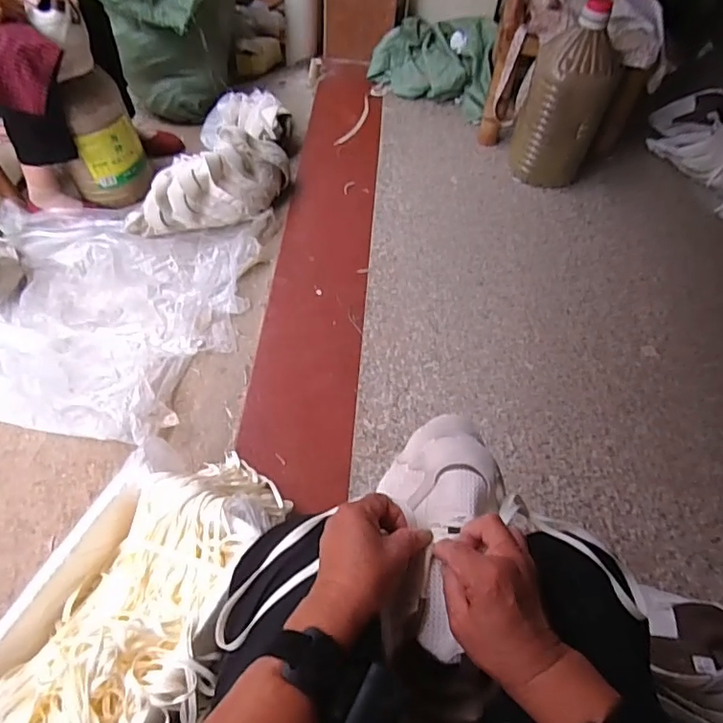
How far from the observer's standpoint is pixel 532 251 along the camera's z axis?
130.9cm

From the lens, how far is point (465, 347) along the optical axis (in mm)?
1146

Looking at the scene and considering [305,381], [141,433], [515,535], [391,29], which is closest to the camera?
[515,535]

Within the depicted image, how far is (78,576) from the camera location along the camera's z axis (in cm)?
75.4

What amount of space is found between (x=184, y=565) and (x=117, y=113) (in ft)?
3.624

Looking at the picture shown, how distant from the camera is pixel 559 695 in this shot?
0.351 metres

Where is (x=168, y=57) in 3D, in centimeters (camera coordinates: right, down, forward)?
(-53.8, -84.2, 154.3)

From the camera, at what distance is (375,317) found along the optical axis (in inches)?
46.44

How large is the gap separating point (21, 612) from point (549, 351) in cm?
101.1

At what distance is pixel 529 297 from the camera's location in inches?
48.28

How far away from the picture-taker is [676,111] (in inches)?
66.21

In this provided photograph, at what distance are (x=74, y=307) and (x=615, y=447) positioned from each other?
117.6 cm

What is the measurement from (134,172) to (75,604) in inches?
42.08

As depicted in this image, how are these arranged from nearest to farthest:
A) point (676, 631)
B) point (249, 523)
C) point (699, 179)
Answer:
point (249, 523) < point (676, 631) < point (699, 179)

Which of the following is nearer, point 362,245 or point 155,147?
point 362,245

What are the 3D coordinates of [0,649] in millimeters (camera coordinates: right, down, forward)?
(-457, 366, 671)

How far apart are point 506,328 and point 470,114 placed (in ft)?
2.690

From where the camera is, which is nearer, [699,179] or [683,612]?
[683,612]

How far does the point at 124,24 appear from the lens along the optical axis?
1490 mm

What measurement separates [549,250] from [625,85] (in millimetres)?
518

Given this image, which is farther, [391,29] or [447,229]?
[391,29]

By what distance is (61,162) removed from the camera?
4.276ft

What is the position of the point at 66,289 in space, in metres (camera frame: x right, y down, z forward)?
(-0.681, -0.164, 1.258)
